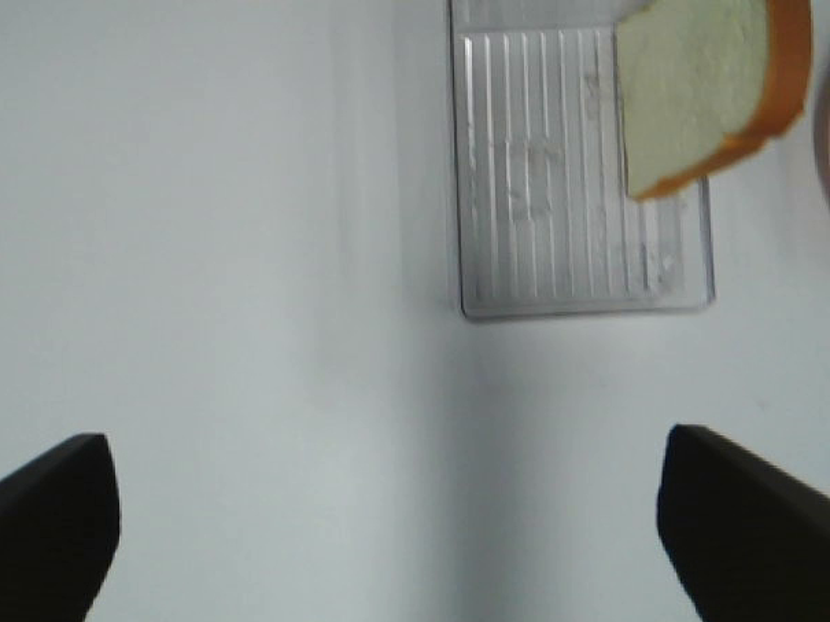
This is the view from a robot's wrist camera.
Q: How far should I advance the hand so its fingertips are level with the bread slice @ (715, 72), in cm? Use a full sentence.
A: In the pointing direction, the distance still to close between the jaws and the bread slice @ (715, 72) is 21.3 centimeters.
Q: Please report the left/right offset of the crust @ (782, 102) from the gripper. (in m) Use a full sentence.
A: The lateral shift required before the jaws line up with the crust @ (782, 102) is 0.162 meters to the right.
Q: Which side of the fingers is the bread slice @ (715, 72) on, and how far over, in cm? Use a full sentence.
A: To be in line with the bread slice @ (715, 72), the fingertips should slide 14.7 centimeters to the right.
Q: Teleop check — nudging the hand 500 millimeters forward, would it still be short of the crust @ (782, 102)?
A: No
